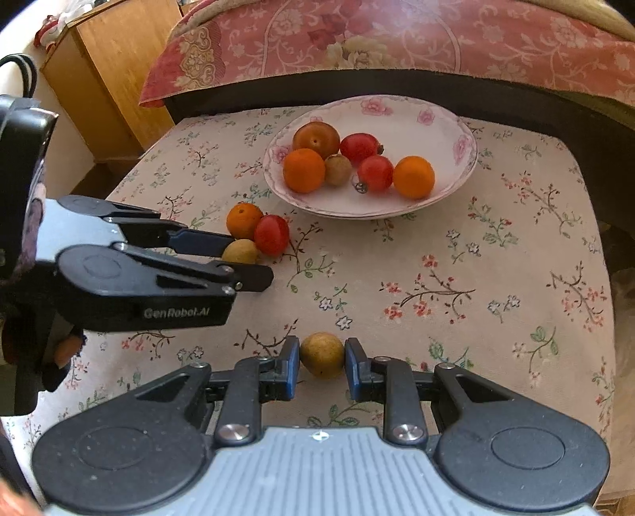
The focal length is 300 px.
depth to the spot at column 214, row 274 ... 0.146 m.
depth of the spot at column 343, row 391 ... 0.158 m.
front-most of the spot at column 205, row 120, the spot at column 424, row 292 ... The spot at column 424, row 292.
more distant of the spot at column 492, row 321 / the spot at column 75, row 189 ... The spot at column 75, row 189.
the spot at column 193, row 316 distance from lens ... 0.124 m.
